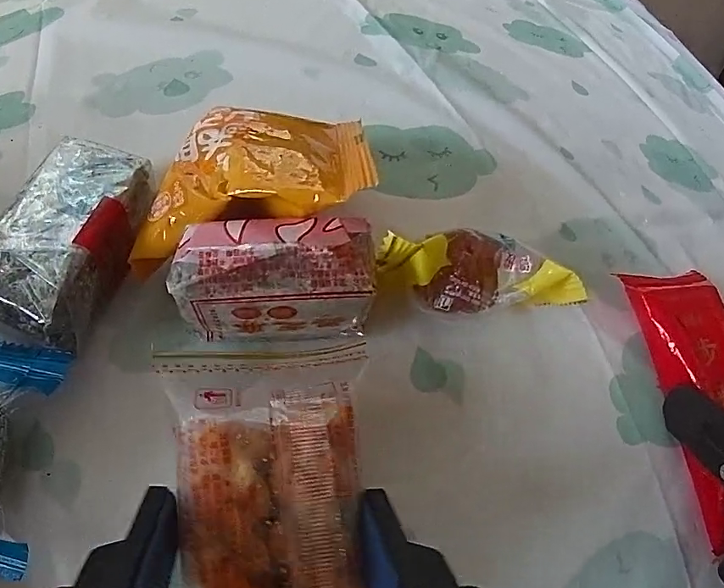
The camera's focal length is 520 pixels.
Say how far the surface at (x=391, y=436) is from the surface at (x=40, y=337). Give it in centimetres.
About 9.7 centimetres.
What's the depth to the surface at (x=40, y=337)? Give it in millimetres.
About 114 millimetres.
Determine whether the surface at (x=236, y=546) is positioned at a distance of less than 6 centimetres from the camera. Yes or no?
No.
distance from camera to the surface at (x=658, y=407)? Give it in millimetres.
About 164 millimetres.
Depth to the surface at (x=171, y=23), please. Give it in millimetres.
About 238 millimetres.
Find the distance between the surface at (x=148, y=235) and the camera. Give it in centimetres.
About 13.2 centimetres.
